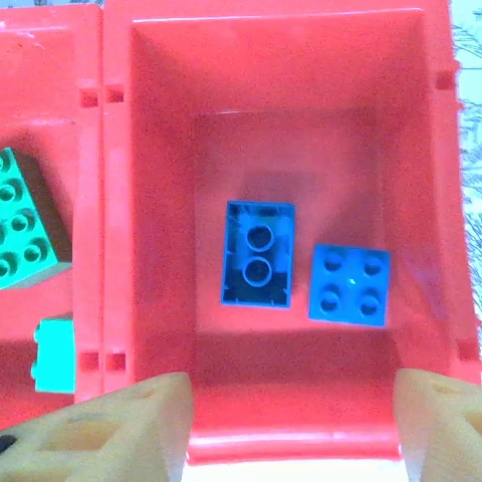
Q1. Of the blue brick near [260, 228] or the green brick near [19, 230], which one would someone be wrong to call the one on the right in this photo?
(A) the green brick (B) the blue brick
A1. (A)

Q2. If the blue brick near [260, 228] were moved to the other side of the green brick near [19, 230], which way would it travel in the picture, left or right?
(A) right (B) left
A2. (B)

